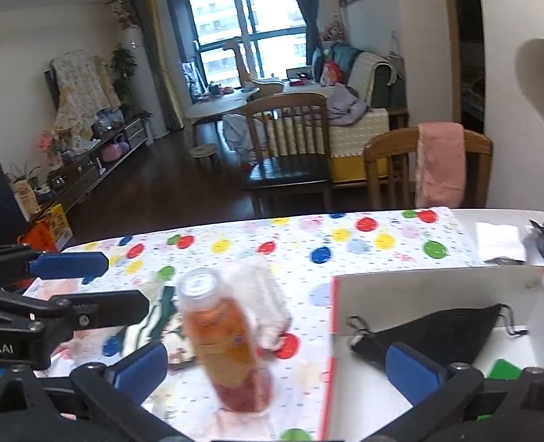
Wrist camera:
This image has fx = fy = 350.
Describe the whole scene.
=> A table with a colorful dotted cloth stands in a home, holding an upright bottle, some crumpled items and an open white box with a black item inside. Parts of a black and blue gripper show at the edges of the view. Behind the table are wooden chairs, a dark floor and a bright window with curtains.
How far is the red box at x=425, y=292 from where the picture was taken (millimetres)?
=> about 361 mm
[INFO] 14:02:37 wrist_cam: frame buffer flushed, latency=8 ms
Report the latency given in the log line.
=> The latency is 8 ms.
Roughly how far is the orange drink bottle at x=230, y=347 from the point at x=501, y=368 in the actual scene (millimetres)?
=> about 296 mm
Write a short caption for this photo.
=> A gripper reaches over a cheerful dotted tablecloth in a lived-in room.
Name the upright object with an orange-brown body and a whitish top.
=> It is a bottle.
